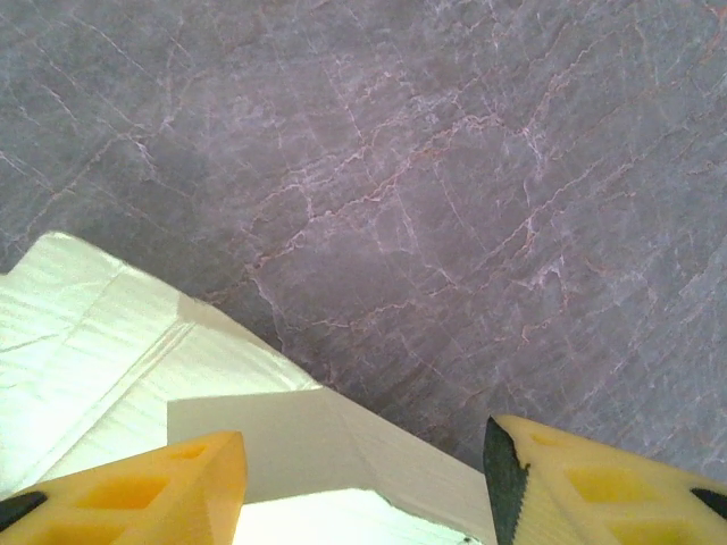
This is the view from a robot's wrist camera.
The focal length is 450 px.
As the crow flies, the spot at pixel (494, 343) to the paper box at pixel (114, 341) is 177 mm.
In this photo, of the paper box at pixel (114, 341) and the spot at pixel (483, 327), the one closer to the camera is the paper box at pixel (114, 341).
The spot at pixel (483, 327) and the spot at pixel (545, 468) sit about 167 mm from each other.
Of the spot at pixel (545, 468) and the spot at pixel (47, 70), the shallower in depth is the spot at pixel (545, 468).
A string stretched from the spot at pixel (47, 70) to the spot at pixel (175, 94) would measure 38 mm.
